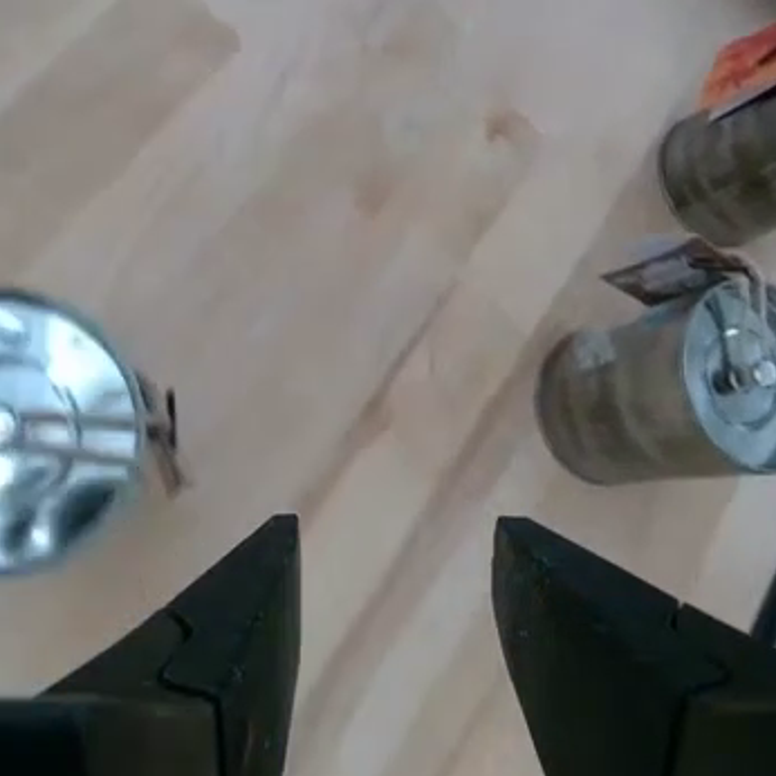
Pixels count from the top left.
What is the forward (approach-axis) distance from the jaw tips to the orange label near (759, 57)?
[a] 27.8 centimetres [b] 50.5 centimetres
a

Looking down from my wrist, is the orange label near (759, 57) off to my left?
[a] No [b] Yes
a

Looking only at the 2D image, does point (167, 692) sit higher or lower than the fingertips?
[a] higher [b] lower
b

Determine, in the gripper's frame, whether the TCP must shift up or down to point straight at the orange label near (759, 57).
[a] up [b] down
a

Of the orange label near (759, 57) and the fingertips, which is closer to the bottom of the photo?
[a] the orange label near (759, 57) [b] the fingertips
b

